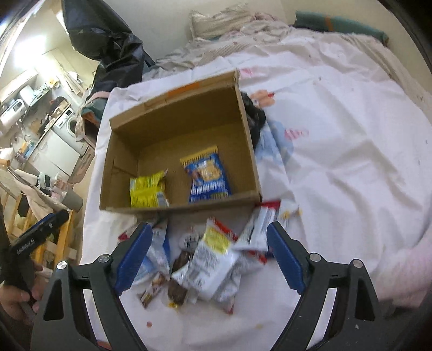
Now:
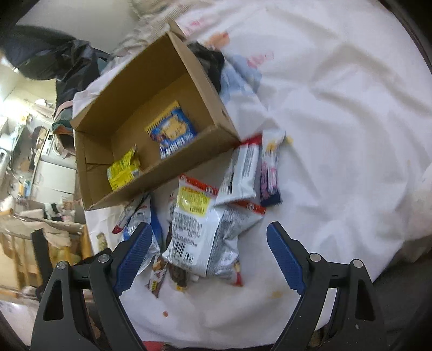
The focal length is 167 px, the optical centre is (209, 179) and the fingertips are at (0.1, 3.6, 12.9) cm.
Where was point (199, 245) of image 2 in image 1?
[212, 275]
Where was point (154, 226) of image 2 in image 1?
[165, 248]
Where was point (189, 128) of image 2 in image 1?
[222, 175]
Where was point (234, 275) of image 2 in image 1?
[230, 304]
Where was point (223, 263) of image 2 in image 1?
[225, 294]
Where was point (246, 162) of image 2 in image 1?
[264, 222]
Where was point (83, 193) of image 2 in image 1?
[102, 193]
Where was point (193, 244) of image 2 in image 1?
[207, 274]
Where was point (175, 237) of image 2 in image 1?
[194, 265]
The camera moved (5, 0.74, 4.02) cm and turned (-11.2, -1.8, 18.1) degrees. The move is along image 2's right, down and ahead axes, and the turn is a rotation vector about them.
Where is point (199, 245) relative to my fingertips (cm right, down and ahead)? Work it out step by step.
Same point in image 1: (212, 275)
Lens distortion: too large to triangulate
Depth ~ 15.5 cm
Right of the camera ~ -1.0 cm
Down from the camera ~ 6.4 cm
Offset = (right, down, depth) - fingertips = (-1.0, 6.4, 15.5) - (0.1, 3.6, 12.9) = (-1.1, 2.8, 2.6) cm
Would the fingertips close on that exact spot? no
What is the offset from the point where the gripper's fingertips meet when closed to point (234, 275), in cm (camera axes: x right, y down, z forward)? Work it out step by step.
Same point in image 1: (230, 304)
Lens distortion: too large to triangulate
Depth ~ 15.9 cm
Right of the camera ~ 2.8 cm
Down from the camera ~ 10.4 cm
Offset = (right, down, depth) - fingertips = (2.8, 10.4, 15.9) - (0.1, 3.6, 12.9) = (2.7, 6.8, 3.0) cm
Would the fingertips close on that exact spot? no
